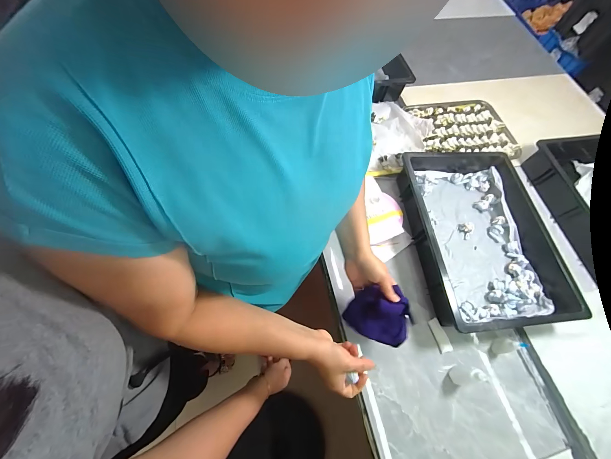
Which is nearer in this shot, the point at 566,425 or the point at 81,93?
the point at 81,93

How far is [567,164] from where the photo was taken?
2.634 ft

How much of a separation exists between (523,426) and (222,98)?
768 mm

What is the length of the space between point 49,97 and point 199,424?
16.17 inches

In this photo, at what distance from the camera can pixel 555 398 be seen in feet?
1.781

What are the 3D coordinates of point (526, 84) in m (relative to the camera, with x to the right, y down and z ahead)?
(0.852, -0.558, 1.005)

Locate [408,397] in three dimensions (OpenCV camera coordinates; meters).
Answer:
(0.205, 0.333, 0.521)

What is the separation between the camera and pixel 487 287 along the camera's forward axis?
634 mm

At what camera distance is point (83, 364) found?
0.214 meters

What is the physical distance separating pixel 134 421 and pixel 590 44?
2612mm

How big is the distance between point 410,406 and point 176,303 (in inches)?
19.49

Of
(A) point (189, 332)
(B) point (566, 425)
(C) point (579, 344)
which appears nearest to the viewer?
(A) point (189, 332)

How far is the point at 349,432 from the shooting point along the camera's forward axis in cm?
104.0

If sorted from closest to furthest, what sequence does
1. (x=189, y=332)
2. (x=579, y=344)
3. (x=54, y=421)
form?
(x=54, y=421), (x=189, y=332), (x=579, y=344)

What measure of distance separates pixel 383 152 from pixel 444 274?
37.3 cm

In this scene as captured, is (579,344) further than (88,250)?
Yes

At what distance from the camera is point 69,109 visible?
145mm

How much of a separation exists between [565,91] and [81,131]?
4.762 feet

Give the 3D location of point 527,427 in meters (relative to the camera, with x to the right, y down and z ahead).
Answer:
(0.441, 0.392, 0.521)

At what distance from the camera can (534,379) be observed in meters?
0.555

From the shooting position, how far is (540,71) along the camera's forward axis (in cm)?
106.1

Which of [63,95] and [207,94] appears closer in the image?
[63,95]

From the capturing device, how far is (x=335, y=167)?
13.13 inches
